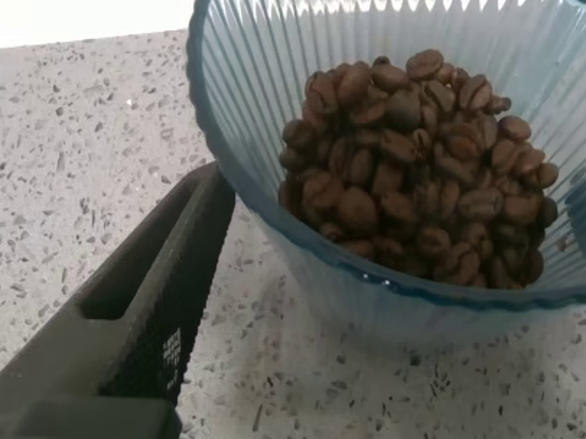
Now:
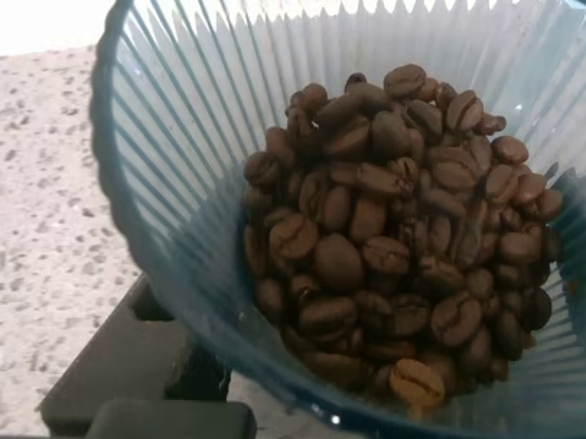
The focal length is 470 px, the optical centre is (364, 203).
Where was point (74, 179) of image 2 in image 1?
[153, 150]
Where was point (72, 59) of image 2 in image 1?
[151, 44]
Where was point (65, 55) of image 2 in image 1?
[145, 39]
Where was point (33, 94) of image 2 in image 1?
[118, 74]
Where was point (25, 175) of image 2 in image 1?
[111, 144]
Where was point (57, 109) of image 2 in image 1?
[138, 87]
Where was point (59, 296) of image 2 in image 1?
hidden
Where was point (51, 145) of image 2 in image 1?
[133, 119]
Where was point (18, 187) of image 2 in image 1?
[105, 154]
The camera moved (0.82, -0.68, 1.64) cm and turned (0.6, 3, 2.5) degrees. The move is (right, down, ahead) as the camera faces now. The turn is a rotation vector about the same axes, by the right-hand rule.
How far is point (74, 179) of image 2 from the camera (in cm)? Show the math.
In image 1: (153, 150)
Lens distortion: small
With the camera's turn undone = (153, 150) rotated by (-0.6, -3, -2.5) degrees = (121, 164)
Shift in x = 121 − 74 = 47 px
Pixels from centre = 121 − 364 = -243 px
Depth = (focal length × move right − pixels from centre × move ahead) / shift = (470 × 0.82 − (-243) × 1.64) / 47 = (385.4 − (-398.52)) / 47 = 783.92 / 47 = 16.7 cm
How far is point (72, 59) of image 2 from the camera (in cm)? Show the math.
In image 1: (151, 44)
Lens distortion: small
With the camera's turn undone = (151, 44) rotated by (-0.6, -3, -2.5) degrees = (115, 56)
Shift in x = 115 − 72 = 43 px
Pixels from centre = 115 − 364 = -249 px
Depth = (focal length × move right − pixels from centre × move ahead) / shift = (470 × 0.82 − (-249) × 1.64) / 43 = (385.4 − (-408.36)) / 43 = 793.76 / 43 = 18.5 cm
